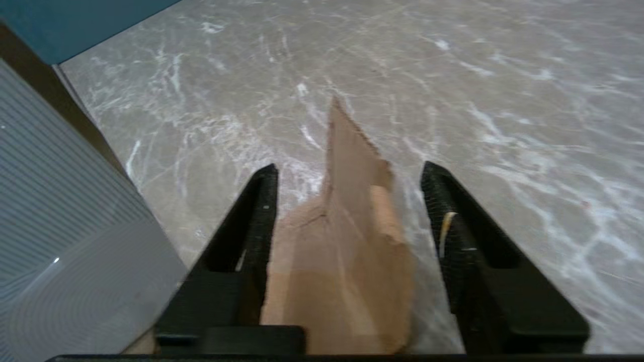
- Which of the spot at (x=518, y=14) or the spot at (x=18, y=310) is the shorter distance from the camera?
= spot at (x=518, y=14)
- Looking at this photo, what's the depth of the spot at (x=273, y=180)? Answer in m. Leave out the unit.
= 0.107
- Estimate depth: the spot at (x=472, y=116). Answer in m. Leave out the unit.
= 0.177
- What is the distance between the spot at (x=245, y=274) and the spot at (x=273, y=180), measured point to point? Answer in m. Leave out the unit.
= 0.041
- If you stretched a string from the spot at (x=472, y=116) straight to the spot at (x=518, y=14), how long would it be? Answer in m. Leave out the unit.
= 0.114
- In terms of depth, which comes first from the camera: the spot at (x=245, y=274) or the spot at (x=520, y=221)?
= spot at (x=245, y=274)
